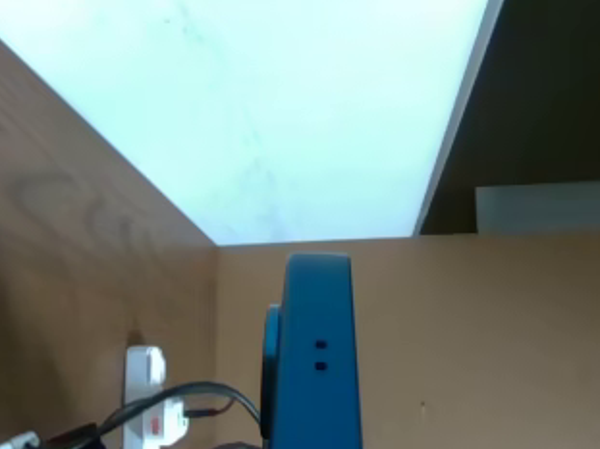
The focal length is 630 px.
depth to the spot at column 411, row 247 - 43.1in
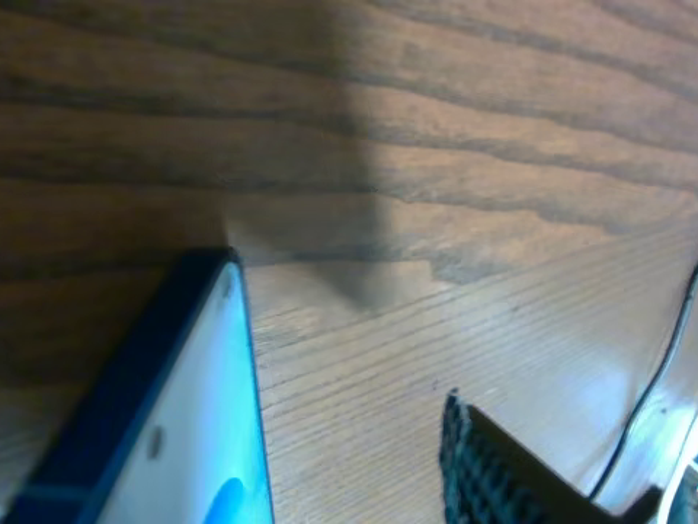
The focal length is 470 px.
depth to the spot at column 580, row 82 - 5.1in
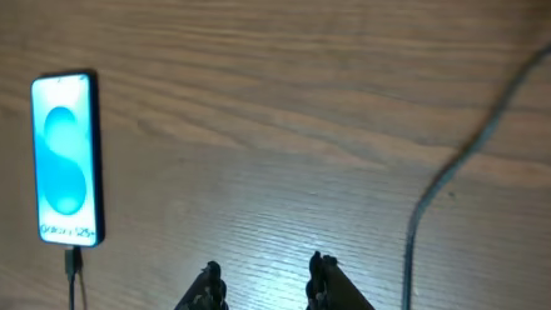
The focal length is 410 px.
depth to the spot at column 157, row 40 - 13.2in
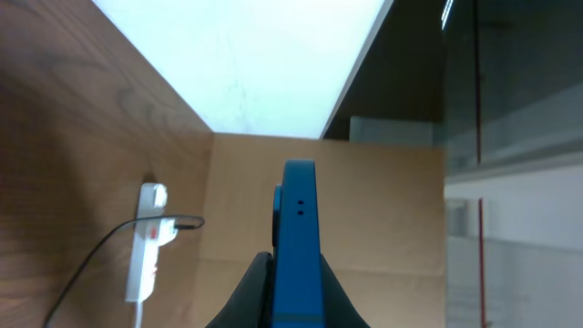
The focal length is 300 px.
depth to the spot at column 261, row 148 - 38.3in
